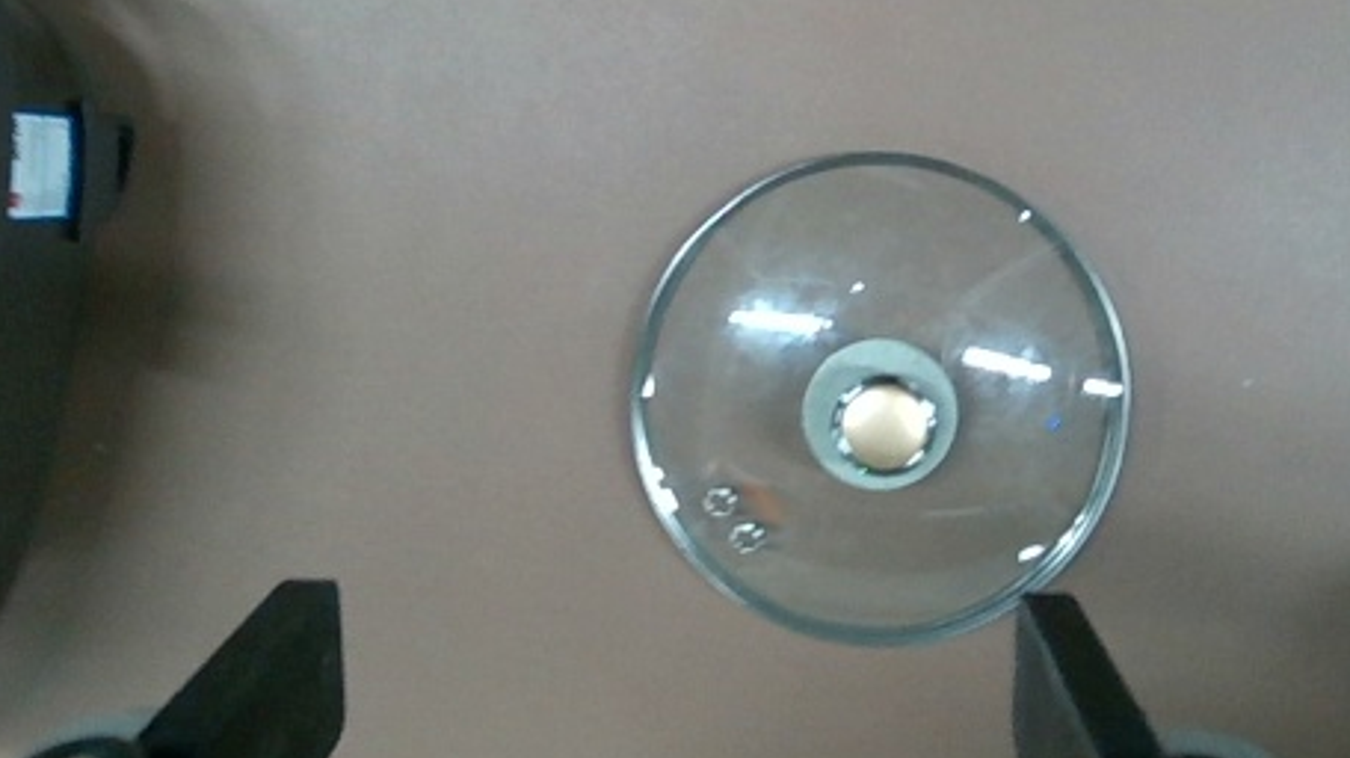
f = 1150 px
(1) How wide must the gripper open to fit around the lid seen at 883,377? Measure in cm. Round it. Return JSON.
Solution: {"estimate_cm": 24}
